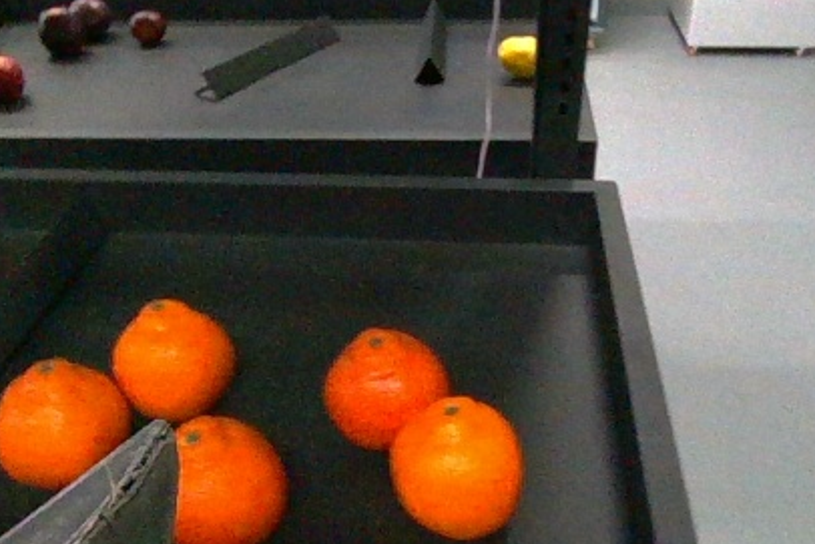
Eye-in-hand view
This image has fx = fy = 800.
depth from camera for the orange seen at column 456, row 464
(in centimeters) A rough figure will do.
53 centimeters.
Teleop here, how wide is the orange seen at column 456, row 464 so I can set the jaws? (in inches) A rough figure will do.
4 inches.
